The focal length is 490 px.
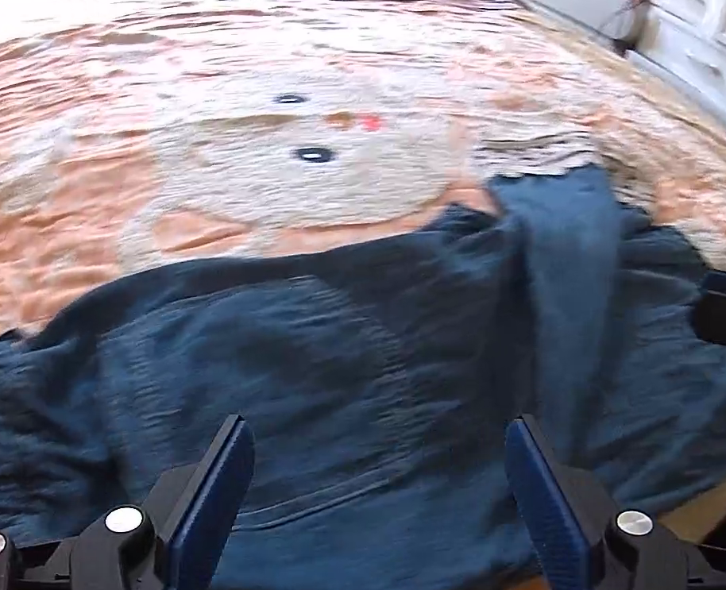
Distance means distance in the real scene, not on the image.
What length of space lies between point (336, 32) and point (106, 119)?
0.38m

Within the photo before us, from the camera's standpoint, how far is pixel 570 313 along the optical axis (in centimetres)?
24.0

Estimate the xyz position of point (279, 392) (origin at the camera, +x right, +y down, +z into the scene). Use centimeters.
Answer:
(-3.1, 3.6, 17.8)

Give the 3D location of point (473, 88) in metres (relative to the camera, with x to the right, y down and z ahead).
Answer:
(0.126, -0.239, 0.522)

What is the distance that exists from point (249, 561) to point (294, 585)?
0.02m

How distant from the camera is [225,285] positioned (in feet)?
0.68

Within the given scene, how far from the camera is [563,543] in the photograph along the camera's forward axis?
0.233 feet

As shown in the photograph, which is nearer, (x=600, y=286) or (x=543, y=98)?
(x=600, y=286)

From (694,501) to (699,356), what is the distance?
0.09m

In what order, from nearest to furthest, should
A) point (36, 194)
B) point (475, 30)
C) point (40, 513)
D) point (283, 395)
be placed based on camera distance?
point (40, 513), point (283, 395), point (36, 194), point (475, 30)

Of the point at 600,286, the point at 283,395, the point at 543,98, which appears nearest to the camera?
the point at 283,395

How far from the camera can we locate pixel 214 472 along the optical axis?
0.293 ft

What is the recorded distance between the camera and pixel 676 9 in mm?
1166

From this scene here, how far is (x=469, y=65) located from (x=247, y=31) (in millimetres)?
308

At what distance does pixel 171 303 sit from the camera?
0.634 feet

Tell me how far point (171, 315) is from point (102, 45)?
1.893ft

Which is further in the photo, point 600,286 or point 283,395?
point 600,286

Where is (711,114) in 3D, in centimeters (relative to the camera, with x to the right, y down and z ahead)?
(106.6, -56.7, 115.7)

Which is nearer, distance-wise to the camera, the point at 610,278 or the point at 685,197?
the point at 610,278

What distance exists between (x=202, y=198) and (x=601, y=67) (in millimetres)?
757

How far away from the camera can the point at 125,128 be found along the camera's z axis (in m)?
0.37

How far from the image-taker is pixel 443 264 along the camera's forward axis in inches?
8.52

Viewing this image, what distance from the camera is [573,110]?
1.693 feet
